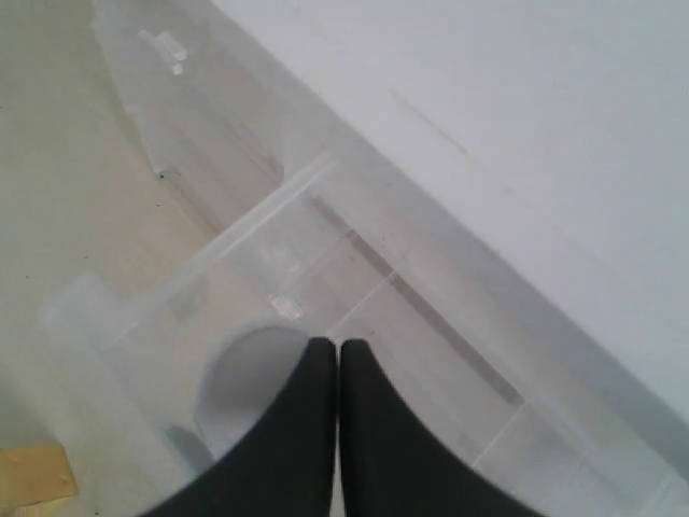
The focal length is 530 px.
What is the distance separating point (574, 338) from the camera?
0.426 ft

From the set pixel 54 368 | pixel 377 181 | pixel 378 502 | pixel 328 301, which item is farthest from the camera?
pixel 54 368

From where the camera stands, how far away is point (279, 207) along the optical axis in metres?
0.172

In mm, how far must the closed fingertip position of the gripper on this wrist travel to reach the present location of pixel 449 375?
163

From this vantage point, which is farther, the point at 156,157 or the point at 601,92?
the point at 156,157

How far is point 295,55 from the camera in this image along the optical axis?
171 millimetres

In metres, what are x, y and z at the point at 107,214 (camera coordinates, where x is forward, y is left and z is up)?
(0.414, 0.183, 0.016)

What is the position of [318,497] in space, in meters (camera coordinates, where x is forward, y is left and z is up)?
(0.062, 0.003, -0.030)

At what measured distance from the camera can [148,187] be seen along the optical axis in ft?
1.411

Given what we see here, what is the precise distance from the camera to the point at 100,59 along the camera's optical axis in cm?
50.3

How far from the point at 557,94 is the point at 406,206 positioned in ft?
0.208

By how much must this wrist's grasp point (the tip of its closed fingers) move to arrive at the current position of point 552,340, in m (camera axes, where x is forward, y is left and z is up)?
(0.016, -0.054, 0.005)

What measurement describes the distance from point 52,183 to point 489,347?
1.219 feet

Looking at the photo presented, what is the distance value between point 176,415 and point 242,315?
0.077 meters

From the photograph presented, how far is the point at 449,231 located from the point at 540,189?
0.095 feet

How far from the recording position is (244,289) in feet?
1.273

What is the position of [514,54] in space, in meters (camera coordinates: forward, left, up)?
(0.179, -0.057, 0.061)

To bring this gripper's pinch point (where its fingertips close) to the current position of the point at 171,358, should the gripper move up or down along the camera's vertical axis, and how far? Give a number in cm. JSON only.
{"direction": "down", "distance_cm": 5.0}

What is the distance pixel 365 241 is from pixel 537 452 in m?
0.116

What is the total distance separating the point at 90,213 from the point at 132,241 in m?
0.044

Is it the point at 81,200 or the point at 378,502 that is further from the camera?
the point at 81,200

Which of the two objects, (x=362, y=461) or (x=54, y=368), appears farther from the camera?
(x=54, y=368)

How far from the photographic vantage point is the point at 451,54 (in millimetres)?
177

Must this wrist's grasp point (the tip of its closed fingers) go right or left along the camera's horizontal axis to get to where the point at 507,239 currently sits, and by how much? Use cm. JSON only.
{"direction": "right", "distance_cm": 4.3}

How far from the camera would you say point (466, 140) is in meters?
0.157

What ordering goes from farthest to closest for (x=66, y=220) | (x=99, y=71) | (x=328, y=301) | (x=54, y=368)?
1. (x=99, y=71)
2. (x=66, y=220)
3. (x=54, y=368)
4. (x=328, y=301)

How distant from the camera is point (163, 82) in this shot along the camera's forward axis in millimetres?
299
